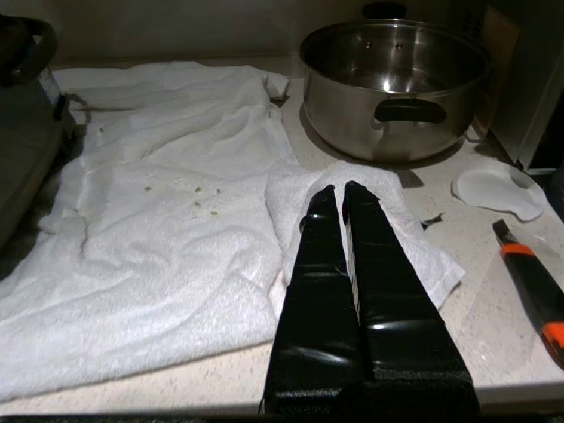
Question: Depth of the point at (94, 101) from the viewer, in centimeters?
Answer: Roughly 63.3 cm from the viewpoint.

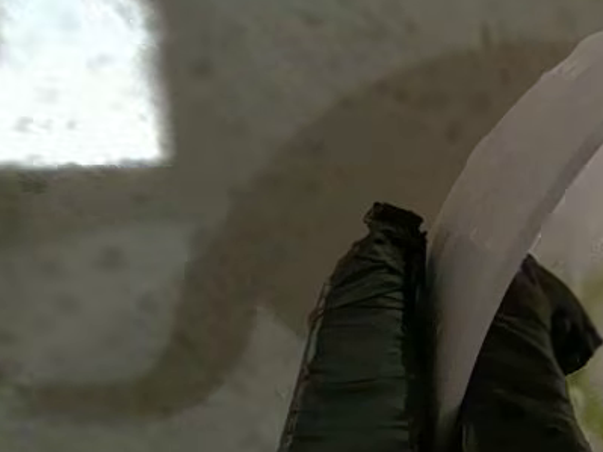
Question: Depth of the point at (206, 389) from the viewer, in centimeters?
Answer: Roughly 19.7 cm from the viewpoint.

